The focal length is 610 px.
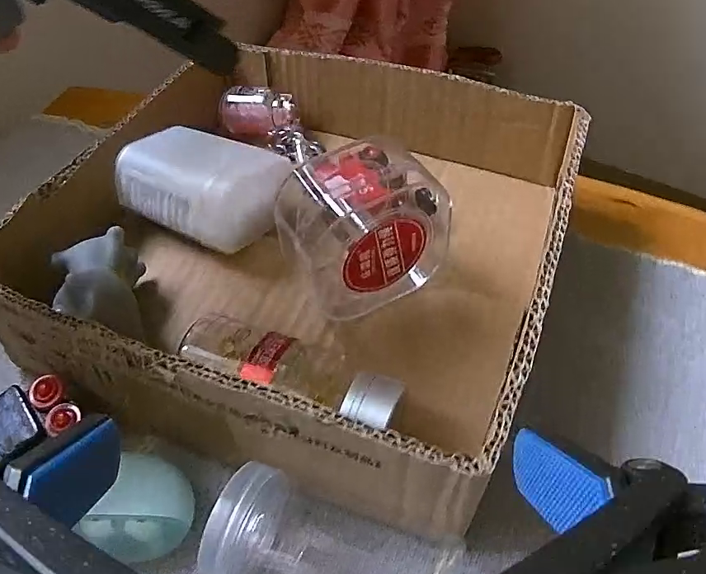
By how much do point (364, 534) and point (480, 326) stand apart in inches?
4.59

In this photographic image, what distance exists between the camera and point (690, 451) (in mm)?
270

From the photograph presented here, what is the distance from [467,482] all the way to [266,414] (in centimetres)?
7.2

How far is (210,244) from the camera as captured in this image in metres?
0.316

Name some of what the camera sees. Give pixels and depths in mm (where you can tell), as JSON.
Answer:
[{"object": "clear cup", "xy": [323, 533]}, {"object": "small toy", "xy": [30, 413], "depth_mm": 255}, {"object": "cloth", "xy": [637, 343], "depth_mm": 314}, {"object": "small bottle", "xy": [290, 364], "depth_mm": 240}, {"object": "teal case", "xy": [146, 512], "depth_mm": 232}]

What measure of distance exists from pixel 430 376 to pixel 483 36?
1032 millimetres

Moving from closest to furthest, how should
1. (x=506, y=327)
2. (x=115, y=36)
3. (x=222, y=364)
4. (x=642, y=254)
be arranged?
1. (x=222, y=364)
2. (x=506, y=327)
3. (x=642, y=254)
4. (x=115, y=36)

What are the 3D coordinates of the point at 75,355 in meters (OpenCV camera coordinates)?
(-0.119, 0.030, 0.244)

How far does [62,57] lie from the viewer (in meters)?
0.552

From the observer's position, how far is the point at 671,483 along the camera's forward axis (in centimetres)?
8.4

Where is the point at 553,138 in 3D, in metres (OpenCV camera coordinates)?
(0.124, -0.091, 0.358)

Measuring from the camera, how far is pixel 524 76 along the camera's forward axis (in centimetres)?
115.6

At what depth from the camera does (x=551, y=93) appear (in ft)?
3.803

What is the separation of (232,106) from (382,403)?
253mm

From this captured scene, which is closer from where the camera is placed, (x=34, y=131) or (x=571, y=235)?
(x=571, y=235)

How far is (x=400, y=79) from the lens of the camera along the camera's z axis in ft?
1.220

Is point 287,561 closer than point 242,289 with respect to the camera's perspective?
Yes

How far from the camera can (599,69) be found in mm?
1080
